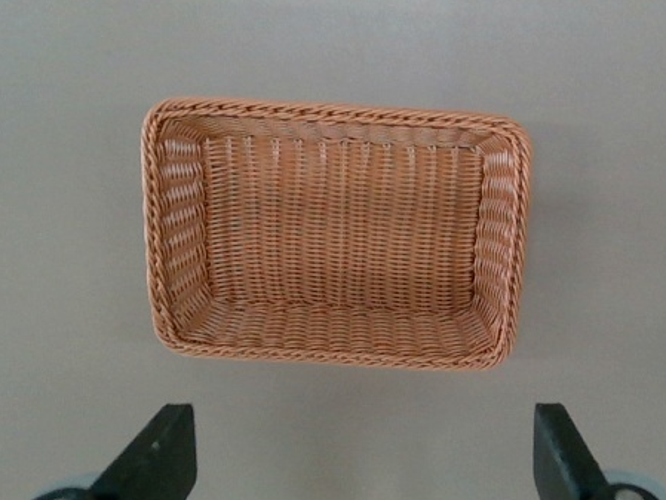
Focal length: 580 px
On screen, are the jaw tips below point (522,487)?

No.

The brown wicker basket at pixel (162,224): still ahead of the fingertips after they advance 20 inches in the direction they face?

No.

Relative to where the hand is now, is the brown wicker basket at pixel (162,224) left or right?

For alignment with the brown wicker basket at pixel (162,224), the direction of travel is left.

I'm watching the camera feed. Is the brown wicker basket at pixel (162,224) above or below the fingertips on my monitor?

In the image, the brown wicker basket at pixel (162,224) is above the fingertips.

